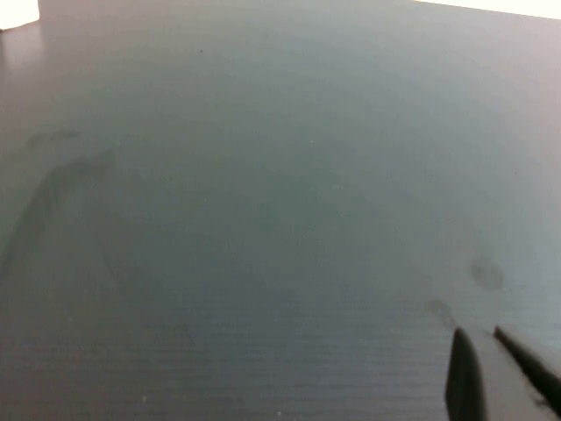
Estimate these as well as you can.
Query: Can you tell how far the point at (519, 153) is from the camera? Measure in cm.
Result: around 31.1 cm
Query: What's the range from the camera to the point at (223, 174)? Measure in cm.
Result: around 25.3 cm
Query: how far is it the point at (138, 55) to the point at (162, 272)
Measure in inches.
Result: around 6.9 in
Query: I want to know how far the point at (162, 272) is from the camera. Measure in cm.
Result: around 20.3 cm
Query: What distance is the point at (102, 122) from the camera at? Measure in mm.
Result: around 269 mm
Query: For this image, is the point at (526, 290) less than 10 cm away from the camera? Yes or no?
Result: no
